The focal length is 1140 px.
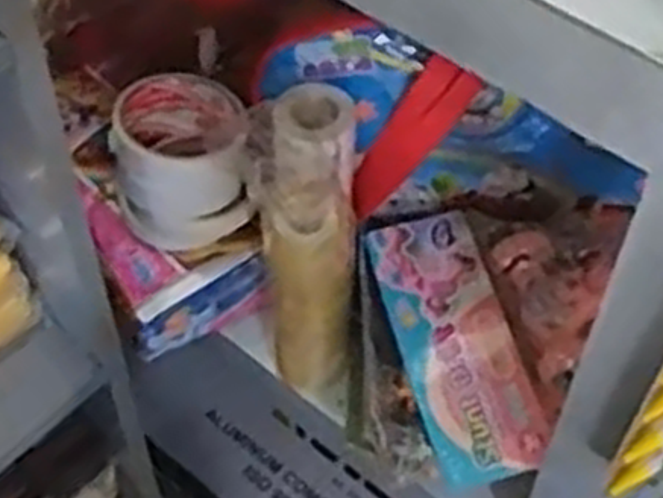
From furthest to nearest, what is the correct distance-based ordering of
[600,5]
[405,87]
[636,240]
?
[405,87]
[636,240]
[600,5]

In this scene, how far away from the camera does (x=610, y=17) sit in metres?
0.42

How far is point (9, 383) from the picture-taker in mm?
767

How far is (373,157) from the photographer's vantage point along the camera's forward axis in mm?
760

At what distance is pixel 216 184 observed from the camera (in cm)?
75.3

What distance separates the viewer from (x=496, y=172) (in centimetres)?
77.2

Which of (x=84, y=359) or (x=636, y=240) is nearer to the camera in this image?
(x=636, y=240)

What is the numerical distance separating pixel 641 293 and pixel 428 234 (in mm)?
308

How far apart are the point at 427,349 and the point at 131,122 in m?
0.26

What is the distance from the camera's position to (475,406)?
72.3cm

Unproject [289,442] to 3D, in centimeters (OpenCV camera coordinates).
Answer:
(-4.8, 21.8, 128.5)

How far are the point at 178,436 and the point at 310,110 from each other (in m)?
0.70

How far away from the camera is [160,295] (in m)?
0.79

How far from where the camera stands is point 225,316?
83.8 cm

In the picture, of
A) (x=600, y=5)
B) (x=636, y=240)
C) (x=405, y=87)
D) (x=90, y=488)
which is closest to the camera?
(x=600, y=5)

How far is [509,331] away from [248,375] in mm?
629

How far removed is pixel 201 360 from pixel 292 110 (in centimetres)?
66.7

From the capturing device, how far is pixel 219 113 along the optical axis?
2.623 feet

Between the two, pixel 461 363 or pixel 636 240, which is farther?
pixel 461 363

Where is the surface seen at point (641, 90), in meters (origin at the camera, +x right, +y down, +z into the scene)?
(0.111, -0.057, 0.419)

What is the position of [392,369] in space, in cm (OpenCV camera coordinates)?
(4.1, 8.2, 77.8)

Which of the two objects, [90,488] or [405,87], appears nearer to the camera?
[405,87]

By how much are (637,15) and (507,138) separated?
0.33 metres
